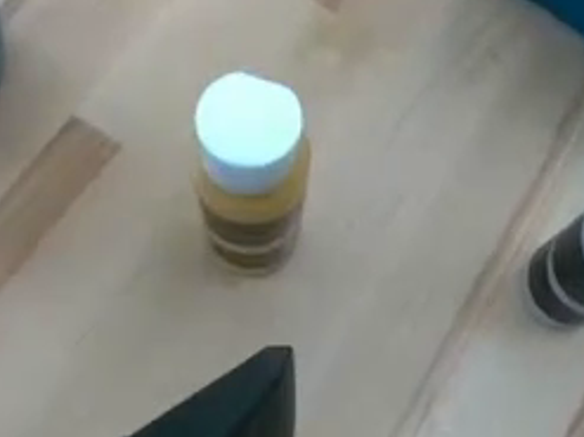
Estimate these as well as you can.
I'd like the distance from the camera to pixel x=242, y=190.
208mm.
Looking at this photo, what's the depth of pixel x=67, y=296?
283mm.
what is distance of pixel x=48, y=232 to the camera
291mm.
